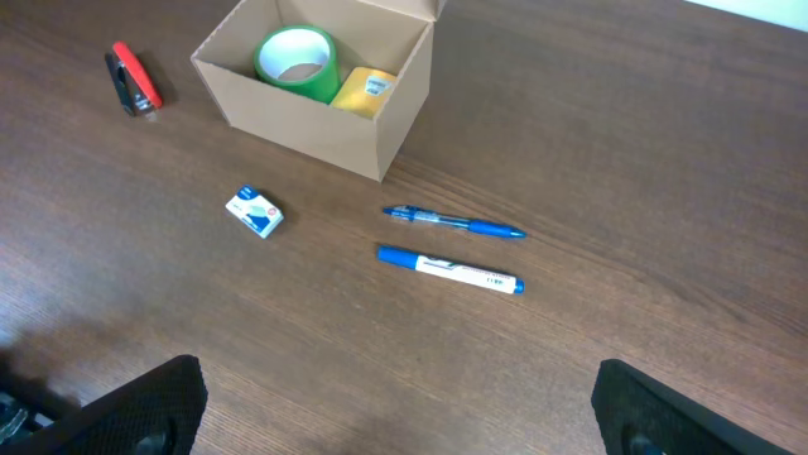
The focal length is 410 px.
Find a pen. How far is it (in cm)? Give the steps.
Position in the image: (498, 282)
Endpoints: (377, 252), (523, 288)
Span in the image = sqrt((523 - 377)^2 + (288 - 252)^2) = 150 px
Actual span: about 14.0 cm
Depth = focal length * actual span / span in the image = 410 * 14.0 / 150 = 38.3 cm
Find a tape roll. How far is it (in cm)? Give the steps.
Position in the image: (296, 52)
Endpoints: (260, 45), (338, 71)
Span in the image = sqrt((338 - 260)^2 + (71 - 45)^2) = 82 px
Actual span: about 9.3 cm
Depth = focal length * actual span / span in the image = 410 * 9.3 / 82 = 46.5 cm
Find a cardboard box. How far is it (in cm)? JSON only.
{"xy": [380, 30], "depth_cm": 43.0}
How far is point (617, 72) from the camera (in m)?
0.499
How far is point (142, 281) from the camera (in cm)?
39.7
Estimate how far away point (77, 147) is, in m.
0.463
